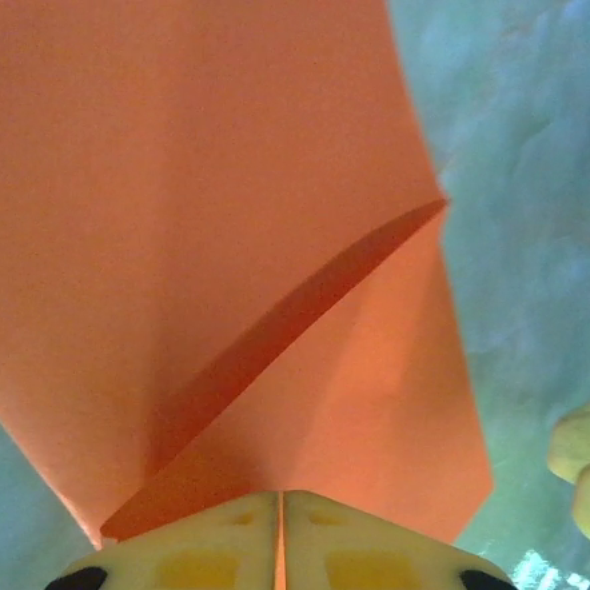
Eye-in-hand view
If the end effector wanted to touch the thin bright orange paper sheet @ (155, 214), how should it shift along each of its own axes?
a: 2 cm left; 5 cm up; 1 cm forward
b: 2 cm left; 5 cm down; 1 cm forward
a: 2 cm left; 5 cm up; 1 cm forward
